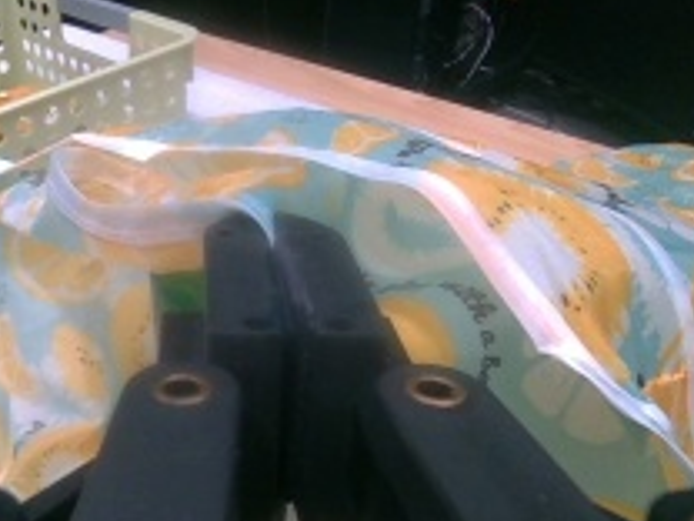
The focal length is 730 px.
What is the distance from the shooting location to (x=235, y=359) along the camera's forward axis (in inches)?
3.26

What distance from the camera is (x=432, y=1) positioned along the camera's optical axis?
5.822 ft

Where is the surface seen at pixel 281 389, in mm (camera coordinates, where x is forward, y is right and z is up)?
(86, -8, -15)

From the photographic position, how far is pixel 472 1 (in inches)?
75.22

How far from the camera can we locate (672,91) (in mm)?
1721

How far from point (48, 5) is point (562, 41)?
1.681 m

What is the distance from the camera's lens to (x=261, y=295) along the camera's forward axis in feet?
0.304

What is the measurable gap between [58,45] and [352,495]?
1.523 feet

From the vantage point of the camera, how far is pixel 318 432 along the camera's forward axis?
85 millimetres

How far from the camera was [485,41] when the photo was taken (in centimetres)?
191.9

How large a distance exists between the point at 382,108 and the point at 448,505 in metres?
0.497

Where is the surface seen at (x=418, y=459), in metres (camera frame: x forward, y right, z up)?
(0.067, 0.006, -0.018)

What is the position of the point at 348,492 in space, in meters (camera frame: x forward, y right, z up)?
(0.086, 0.000, -0.027)

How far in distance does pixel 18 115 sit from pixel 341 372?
0.928 feet

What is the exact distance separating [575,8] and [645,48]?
218 millimetres

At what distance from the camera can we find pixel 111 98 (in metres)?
0.354

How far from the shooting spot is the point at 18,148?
0.319 meters
